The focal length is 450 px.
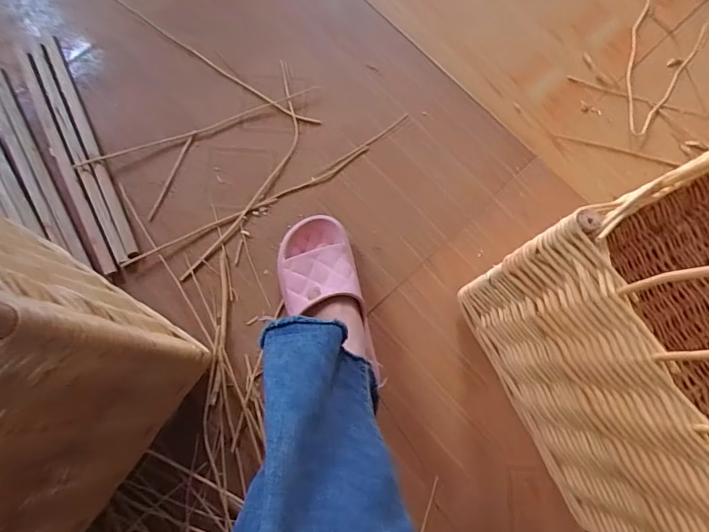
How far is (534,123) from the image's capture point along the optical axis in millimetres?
713

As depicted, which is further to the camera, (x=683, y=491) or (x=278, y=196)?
(x=278, y=196)

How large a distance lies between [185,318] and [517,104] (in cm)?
60.0

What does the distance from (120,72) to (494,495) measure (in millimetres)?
828

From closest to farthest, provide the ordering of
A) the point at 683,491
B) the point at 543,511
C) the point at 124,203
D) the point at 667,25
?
the point at 683,491 < the point at 543,511 < the point at 124,203 < the point at 667,25

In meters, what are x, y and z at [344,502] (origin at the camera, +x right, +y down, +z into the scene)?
(-0.006, 0.138, 0.263)

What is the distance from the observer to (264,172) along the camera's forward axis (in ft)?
2.182

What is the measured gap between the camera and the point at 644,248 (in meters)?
0.632

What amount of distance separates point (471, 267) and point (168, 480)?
18.88 inches

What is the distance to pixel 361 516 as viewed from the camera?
258 mm

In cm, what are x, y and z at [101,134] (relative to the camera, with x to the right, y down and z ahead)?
(-38.0, -19.8, 67.7)

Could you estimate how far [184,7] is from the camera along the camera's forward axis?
75.7cm

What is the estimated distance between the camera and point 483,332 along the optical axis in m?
0.577

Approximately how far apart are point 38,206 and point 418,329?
0.566 meters

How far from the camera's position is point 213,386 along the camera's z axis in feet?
1.918

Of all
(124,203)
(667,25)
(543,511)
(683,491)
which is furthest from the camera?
(667,25)

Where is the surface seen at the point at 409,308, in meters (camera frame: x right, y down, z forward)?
(0.076, 0.059, 0.623)

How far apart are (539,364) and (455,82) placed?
0.480 meters

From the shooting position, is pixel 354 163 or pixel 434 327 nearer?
pixel 434 327

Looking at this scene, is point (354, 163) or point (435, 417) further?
point (354, 163)

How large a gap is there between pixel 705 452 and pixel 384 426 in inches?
13.72

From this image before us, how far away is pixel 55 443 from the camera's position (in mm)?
363

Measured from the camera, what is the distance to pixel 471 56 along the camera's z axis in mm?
756
